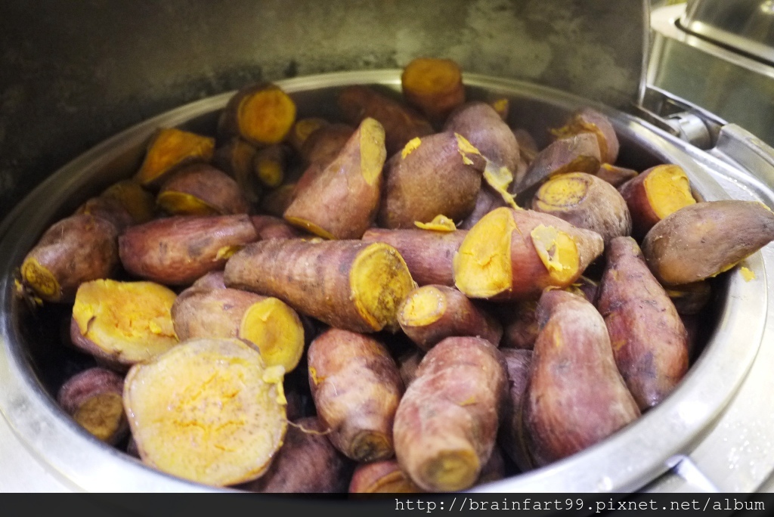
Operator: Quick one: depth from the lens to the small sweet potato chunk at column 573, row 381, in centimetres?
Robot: Roughly 34.9 centimetres from the viewpoint.
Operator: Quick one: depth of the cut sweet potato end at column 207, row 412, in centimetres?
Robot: Roughly 36.4 centimetres from the viewpoint.
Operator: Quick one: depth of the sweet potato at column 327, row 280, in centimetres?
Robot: Roughly 40.8 centimetres from the viewpoint.
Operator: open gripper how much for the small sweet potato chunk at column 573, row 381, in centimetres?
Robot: Something like 4.9 centimetres.
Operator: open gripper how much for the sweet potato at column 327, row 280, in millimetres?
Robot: Looks like 49 millimetres.
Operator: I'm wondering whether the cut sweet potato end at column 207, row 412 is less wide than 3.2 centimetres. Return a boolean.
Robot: false
